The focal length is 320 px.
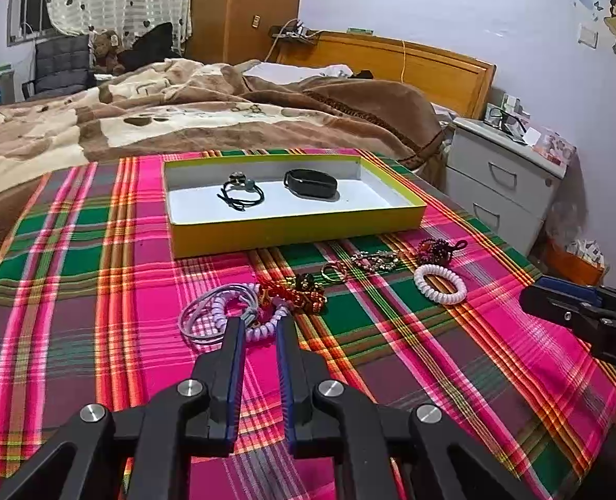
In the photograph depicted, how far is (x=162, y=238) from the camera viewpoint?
0.272 metres

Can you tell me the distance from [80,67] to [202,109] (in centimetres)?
168.4

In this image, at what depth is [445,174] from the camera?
98.9 cm

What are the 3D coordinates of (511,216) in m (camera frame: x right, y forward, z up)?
(0.646, 0.850, 0.099)

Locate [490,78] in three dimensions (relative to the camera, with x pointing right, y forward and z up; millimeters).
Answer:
(796, 1039, 698)

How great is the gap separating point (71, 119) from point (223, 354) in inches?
38.72

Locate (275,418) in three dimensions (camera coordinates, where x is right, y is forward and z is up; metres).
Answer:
(-0.016, 0.160, -0.094)

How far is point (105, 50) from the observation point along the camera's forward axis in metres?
1.649

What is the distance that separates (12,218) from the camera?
322 millimetres

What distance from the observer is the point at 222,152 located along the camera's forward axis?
0.469 meters

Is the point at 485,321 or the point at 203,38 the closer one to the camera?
the point at 485,321

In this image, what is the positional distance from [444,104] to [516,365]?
1.338m

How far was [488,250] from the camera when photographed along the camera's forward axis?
14.33 inches

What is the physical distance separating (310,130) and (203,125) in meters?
0.297

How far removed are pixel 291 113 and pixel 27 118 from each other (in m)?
0.994

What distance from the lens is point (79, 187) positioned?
12.66 inches

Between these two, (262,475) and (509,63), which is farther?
(509,63)

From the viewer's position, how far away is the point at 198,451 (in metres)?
0.062

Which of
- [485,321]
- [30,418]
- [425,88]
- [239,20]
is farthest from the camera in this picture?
[239,20]

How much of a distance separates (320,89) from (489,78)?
2.432ft

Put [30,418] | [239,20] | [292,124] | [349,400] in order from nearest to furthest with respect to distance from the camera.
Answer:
1. [349,400]
2. [30,418]
3. [292,124]
4. [239,20]

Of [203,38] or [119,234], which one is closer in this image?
[119,234]

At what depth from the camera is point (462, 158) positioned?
0.925 m
